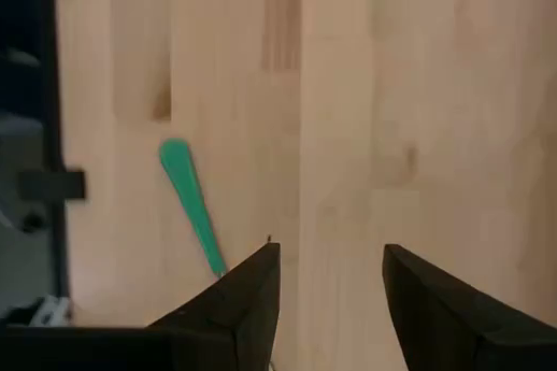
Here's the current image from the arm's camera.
Could you estimate how far the green handle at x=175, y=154 is from the fingertips of the gripper, in m?
0.177
